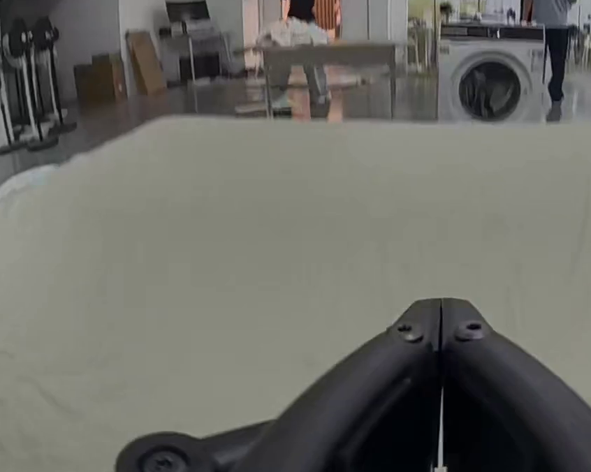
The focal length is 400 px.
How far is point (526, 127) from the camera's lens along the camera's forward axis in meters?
0.875

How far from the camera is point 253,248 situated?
0.546 metres

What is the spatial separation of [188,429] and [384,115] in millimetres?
3443

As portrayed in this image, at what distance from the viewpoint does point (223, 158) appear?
0.873m

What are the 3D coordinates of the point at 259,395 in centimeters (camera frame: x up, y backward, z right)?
(-13.9, -34.1, -3.9)

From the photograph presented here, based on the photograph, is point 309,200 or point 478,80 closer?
point 309,200

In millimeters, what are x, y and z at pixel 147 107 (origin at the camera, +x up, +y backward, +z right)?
(1386, -4528, -1852)

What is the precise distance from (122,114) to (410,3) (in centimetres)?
575.6

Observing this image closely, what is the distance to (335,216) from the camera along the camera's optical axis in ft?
1.968

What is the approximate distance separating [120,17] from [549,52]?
5.337m

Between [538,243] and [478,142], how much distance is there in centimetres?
44.3

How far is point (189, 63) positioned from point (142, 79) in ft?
2.938

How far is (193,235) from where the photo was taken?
0.586 metres

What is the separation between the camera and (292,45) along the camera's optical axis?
77.50 inches

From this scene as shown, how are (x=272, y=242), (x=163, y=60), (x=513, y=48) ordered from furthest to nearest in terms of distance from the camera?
(x=163, y=60)
(x=513, y=48)
(x=272, y=242)

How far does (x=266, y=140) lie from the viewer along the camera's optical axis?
96.7 centimetres

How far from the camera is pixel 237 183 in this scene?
2.444 feet

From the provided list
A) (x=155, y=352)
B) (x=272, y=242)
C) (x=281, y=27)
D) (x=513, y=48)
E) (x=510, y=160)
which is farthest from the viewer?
(x=281, y=27)

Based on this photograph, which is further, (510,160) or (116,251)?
(510,160)

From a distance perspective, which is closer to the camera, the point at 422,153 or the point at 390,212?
the point at 390,212

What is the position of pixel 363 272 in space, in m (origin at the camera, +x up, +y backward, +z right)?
(-0.044, -0.469, 0.078)

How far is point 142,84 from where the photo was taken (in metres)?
5.148

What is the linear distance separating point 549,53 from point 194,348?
12.811 feet
